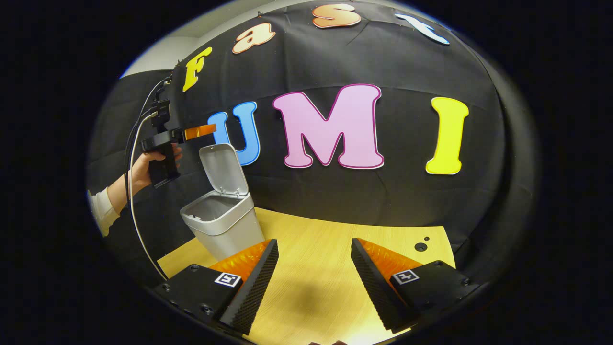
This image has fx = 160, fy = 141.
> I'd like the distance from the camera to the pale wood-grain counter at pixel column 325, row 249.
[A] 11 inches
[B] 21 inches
[B] 21 inches
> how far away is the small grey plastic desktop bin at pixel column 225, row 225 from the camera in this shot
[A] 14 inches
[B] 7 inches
[A] 14 inches
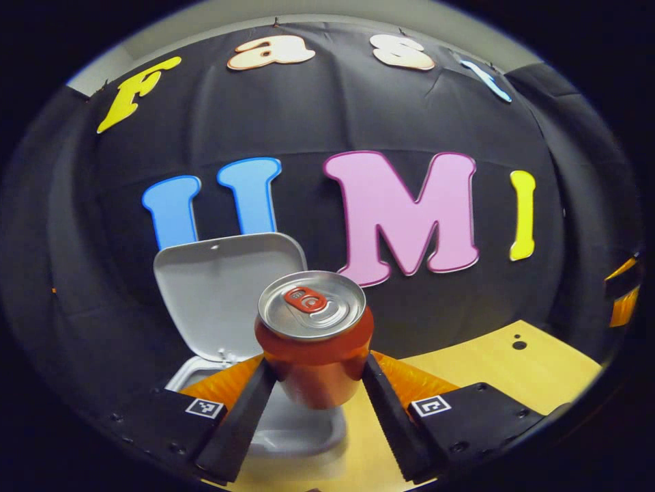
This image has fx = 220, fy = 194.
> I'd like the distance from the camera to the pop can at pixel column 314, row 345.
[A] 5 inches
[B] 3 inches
[B] 3 inches
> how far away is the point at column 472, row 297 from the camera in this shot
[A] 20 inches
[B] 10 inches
[A] 20 inches
